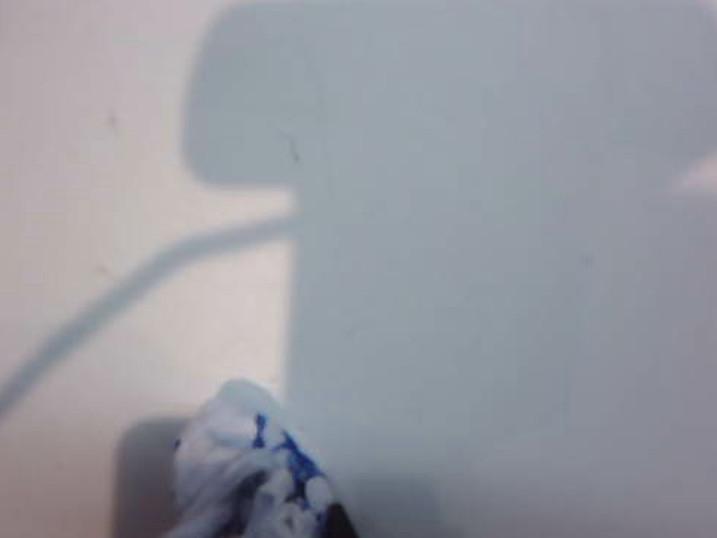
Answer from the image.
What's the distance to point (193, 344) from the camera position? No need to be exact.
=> 11 cm.
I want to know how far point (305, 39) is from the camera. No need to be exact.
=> 10 cm.
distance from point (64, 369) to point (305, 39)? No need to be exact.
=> 7 cm.
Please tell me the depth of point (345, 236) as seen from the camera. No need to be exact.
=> 11 cm.
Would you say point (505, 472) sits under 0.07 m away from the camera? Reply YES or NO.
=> NO.
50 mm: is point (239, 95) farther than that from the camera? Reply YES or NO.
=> YES.
